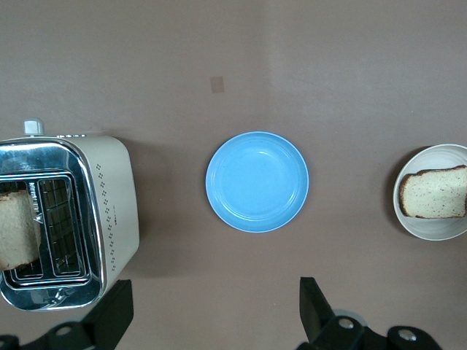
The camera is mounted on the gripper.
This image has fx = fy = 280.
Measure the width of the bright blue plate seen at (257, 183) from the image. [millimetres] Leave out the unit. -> 199
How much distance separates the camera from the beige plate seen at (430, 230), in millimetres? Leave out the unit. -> 579
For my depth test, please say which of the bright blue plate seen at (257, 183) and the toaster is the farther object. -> bright blue plate
